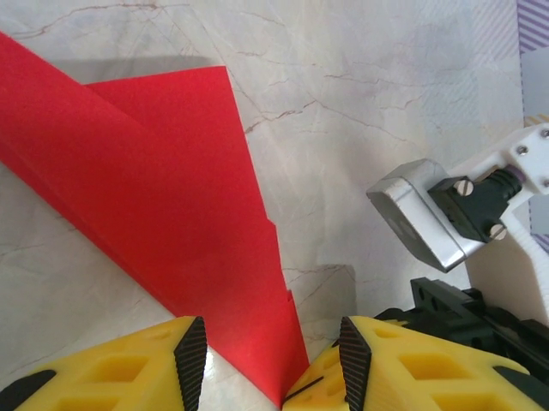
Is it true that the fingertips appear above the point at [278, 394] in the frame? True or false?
true
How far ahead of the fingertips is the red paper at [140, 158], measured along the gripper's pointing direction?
34mm
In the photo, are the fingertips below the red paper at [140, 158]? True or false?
true
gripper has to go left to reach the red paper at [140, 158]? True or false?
true
